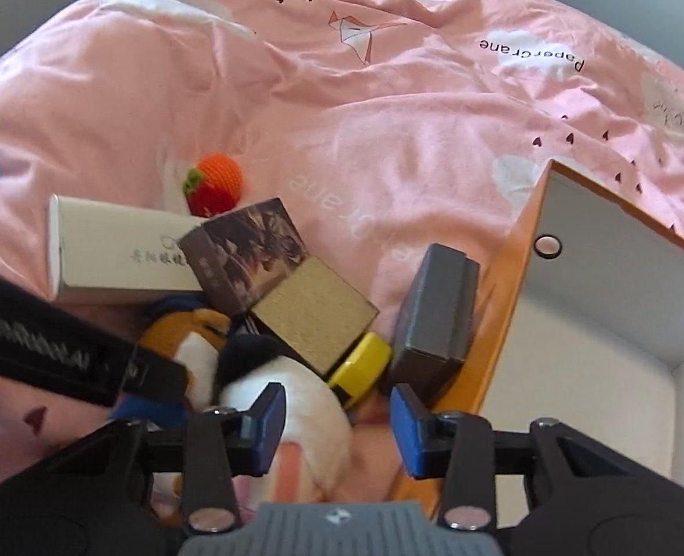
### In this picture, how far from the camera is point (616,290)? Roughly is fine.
Estimated at 31 cm.

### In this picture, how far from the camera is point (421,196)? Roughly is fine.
Estimated at 36 cm.

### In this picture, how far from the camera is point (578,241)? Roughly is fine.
Estimated at 30 cm.

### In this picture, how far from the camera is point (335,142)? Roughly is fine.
Estimated at 39 cm.

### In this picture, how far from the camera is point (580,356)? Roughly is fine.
Estimated at 31 cm.

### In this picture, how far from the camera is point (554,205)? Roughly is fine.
Estimated at 29 cm.

